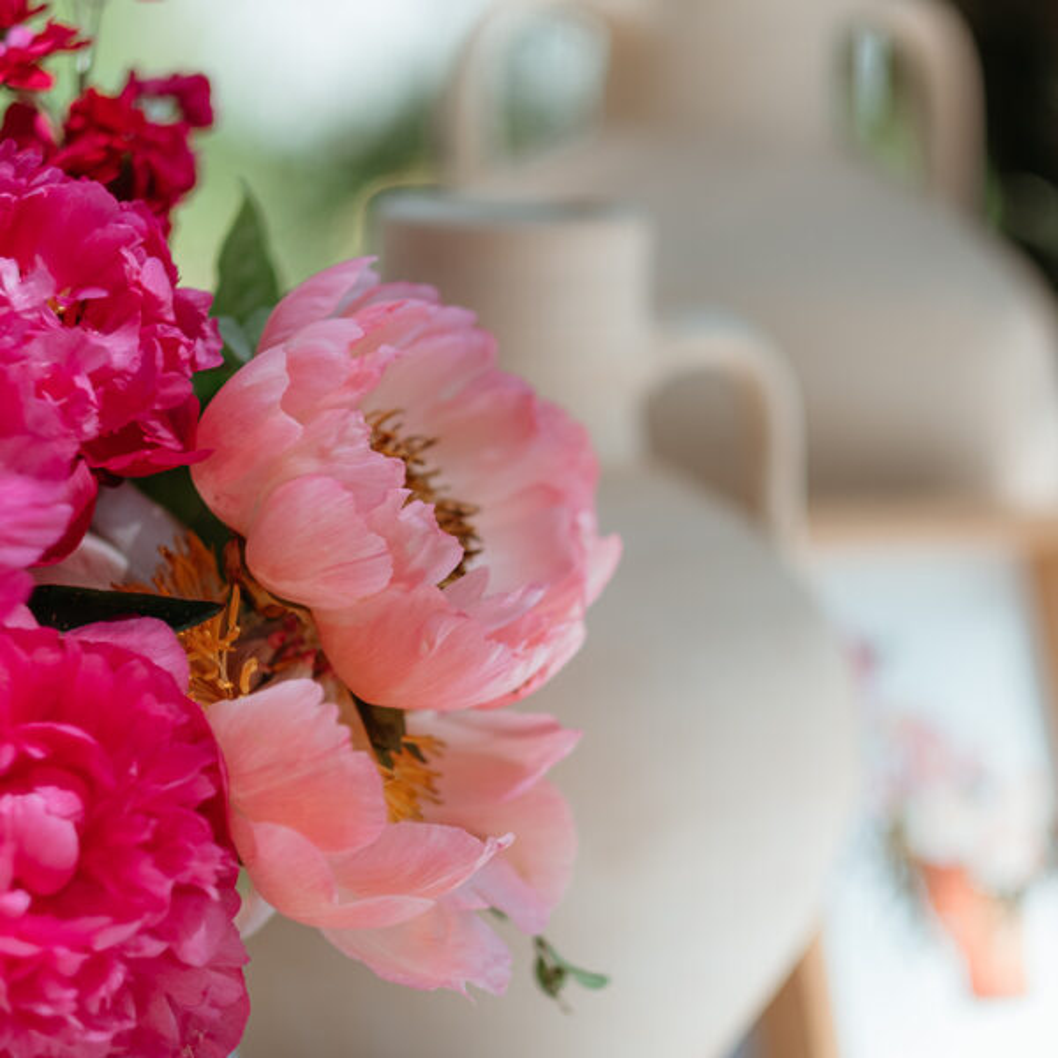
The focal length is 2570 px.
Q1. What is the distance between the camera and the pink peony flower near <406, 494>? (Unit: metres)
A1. ~0.635 m

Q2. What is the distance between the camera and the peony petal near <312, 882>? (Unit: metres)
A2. ~0.624 m

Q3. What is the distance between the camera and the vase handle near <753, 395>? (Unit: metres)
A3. ~1.102 m

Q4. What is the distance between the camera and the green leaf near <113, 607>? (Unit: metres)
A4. ~0.637 m

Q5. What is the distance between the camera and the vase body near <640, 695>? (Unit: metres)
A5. ~0.835 m

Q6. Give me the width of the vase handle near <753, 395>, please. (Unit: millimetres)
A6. ~66 mm

